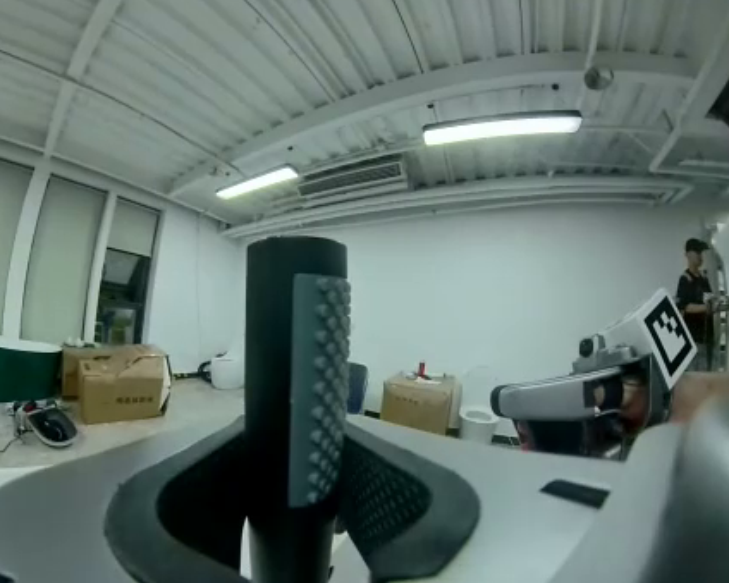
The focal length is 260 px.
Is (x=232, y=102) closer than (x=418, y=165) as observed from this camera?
Yes

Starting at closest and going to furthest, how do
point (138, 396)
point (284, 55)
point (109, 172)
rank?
point (284, 55) < point (138, 396) < point (109, 172)

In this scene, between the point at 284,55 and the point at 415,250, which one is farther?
the point at 415,250

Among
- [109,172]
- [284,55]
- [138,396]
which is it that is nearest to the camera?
[284,55]

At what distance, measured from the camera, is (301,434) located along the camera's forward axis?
2.53 inches

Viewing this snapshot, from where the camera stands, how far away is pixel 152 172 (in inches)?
98.11

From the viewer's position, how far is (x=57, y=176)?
4.986 feet

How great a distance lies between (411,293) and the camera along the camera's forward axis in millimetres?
3258

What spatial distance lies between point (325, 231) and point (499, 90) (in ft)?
8.947

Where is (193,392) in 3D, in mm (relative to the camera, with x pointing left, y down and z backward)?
(2180, 1384, -2772)

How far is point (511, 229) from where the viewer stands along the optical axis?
2.955 m

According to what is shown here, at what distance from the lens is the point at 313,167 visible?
2700 mm

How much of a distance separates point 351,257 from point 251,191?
5.609ft

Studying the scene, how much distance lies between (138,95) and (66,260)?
2176mm

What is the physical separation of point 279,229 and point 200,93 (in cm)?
251.0

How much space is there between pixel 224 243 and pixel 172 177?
1565 millimetres

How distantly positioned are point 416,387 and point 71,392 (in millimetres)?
3383

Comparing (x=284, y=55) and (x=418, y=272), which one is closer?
(x=284, y=55)

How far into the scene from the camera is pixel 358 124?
2.164m

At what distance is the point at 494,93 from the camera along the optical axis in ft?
5.803

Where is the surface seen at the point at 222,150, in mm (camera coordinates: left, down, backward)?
(1481, -1599, -2350)

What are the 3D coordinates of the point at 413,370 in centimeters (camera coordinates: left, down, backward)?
(-60.5, 93.5, -311.2)

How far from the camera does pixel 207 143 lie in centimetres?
218.1
